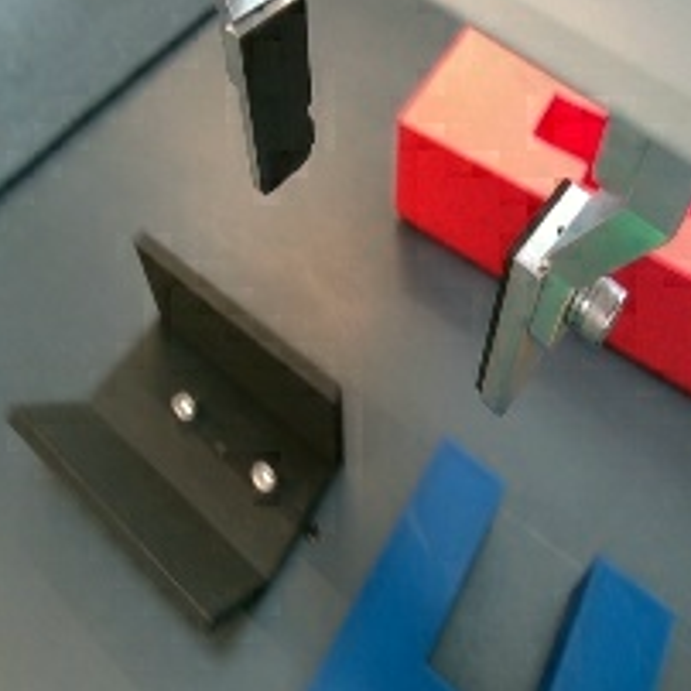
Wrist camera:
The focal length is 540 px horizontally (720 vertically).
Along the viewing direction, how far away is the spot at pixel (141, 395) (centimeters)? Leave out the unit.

26.9

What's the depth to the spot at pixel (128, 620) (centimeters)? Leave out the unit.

22.6

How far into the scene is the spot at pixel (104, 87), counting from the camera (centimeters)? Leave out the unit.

38.4

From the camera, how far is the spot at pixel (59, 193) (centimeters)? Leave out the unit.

34.8

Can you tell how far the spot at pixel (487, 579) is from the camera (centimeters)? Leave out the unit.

22.9

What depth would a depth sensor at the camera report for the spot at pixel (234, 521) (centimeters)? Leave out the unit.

23.7

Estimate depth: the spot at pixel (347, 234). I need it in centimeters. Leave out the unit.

32.5

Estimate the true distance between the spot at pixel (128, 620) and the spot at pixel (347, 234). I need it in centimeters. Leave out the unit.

19.5

